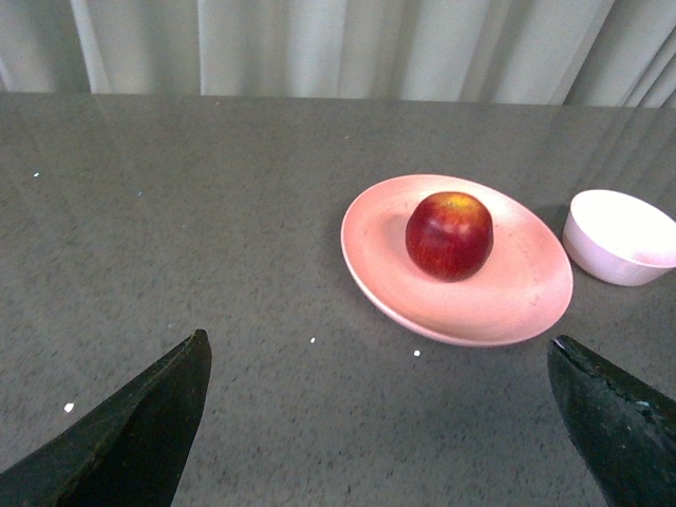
<question>Is pixel (404, 437) located more distant from the camera compared to pixel (573, 271)?</question>
<answer>No.</answer>
<question>Guess how far pixel (166, 474) is from the lens.</question>
<answer>8.1 centimetres.</answer>
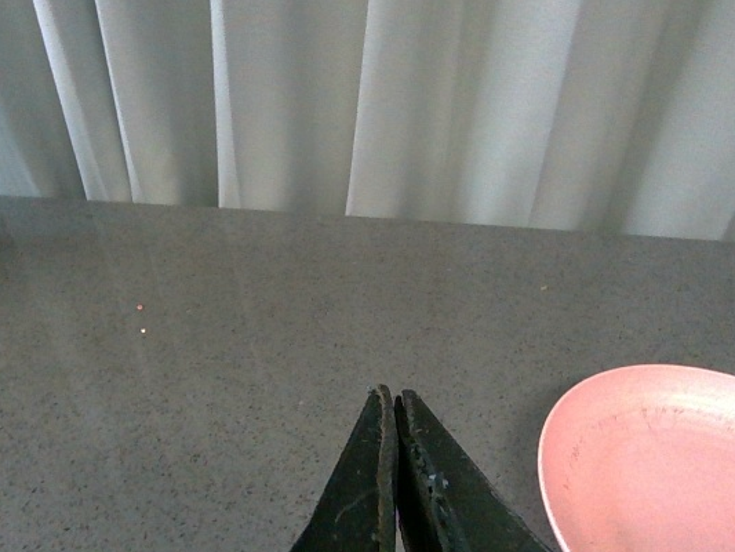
<question>Is pixel (76, 340) located more distant from the camera compared to pixel (203, 101)?</question>
<answer>No.</answer>
<question>Guess how far pixel (248, 443) is from the lens.</question>
<answer>36.4 centimetres.</answer>
